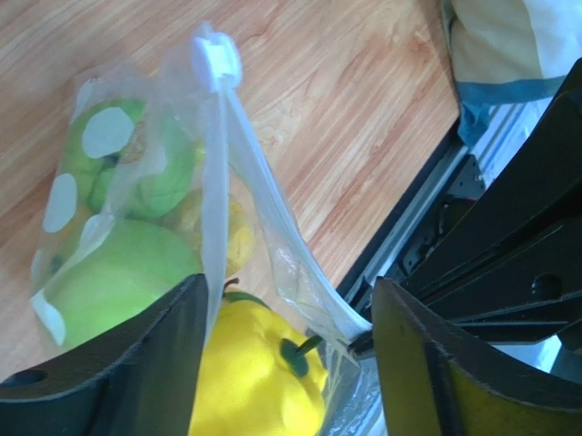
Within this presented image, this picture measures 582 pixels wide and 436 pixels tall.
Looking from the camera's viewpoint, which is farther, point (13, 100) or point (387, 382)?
point (13, 100)

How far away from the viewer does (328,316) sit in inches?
7.37

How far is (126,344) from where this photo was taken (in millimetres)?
89

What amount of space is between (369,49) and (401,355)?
0.448 meters

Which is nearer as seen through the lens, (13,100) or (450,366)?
(450,366)

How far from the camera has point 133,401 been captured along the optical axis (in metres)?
0.080

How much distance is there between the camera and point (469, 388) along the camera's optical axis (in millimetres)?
69

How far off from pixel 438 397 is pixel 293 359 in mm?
132

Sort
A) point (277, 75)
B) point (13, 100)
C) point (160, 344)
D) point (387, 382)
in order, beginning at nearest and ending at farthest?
point (160, 344), point (387, 382), point (13, 100), point (277, 75)

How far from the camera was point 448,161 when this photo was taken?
62.6 cm

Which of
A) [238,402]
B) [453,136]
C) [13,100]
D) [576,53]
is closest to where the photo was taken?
[238,402]

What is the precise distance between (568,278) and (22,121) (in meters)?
0.302

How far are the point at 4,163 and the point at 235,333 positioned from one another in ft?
0.630

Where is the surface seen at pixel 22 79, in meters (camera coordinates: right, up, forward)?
(-0.164, 0.085, 0.294)

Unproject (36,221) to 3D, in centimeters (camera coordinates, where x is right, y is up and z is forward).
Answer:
(-16.3, -0.2, 30.8)

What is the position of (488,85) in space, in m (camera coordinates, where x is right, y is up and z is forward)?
(0.239, 0.160, 0.584)

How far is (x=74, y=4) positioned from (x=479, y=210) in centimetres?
28.3

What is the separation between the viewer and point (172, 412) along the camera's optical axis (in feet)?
0.347

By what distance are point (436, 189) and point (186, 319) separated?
535 millimetres

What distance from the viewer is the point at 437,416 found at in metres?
0.080

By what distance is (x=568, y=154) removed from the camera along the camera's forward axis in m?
0.134

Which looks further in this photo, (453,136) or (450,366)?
(453,136)

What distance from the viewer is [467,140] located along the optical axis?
2.111 ft
